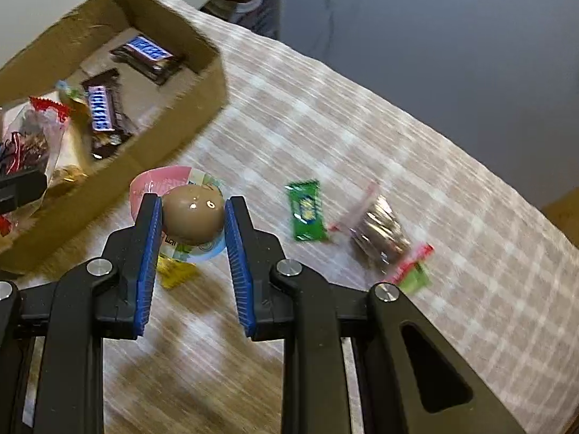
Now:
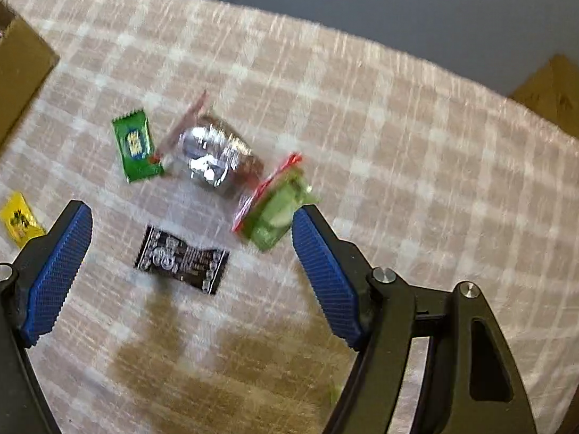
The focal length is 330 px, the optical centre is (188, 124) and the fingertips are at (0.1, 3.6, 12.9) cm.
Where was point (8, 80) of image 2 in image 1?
[190, 113]
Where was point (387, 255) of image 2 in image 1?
[460, 329]
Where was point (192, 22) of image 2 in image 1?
[361, 110]
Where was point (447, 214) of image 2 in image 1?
[501, 305]
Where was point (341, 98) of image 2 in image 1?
[457, 206]
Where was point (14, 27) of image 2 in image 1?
[216, 66]
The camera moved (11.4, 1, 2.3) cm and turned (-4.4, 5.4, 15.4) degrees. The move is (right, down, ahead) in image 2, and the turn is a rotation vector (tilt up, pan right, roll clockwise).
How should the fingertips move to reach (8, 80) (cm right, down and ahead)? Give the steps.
In image 1: (190, 113)
Lens distortion: too large to triangulate
Depth by eye ≈ 23.0 cm
Right of the camera ≈ -14.2 cm
Down from the camera ≈ -3.5 cm
Offset = (right, down, depth) - fingertips = (-14.2, -3.5, 23.0) - (0.1, 3.6, 12.9) = (-14.3, -7.1, 10.1) cm
If I closed now, would that point be between the fingertips? no
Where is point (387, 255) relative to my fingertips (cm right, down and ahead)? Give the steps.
In image 1: (460, 329)
Lens distortion: too large to triangulate
Depth by eye ≈ 15.9 cm
Right of the camera ≈ 11.9 cm
Down from the camera ≈ 7.8 cm
Offset = (right, down, depth) - fingertips = (11.9, 7.8, 15.9) - (0.1, 3.6, 12.9) = (11.8, 4.2, 3.0) cm
If I closed now, would that point be between the fingertips? no
